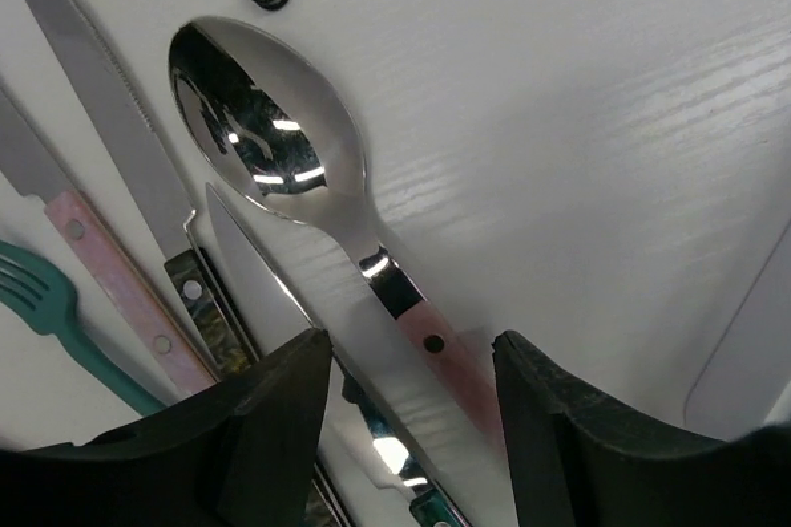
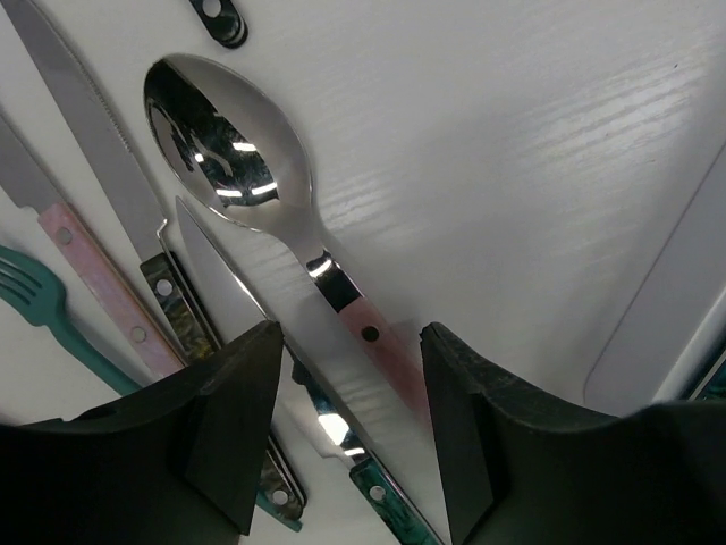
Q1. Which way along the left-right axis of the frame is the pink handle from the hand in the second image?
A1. left

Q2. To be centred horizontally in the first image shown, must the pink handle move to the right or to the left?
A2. right

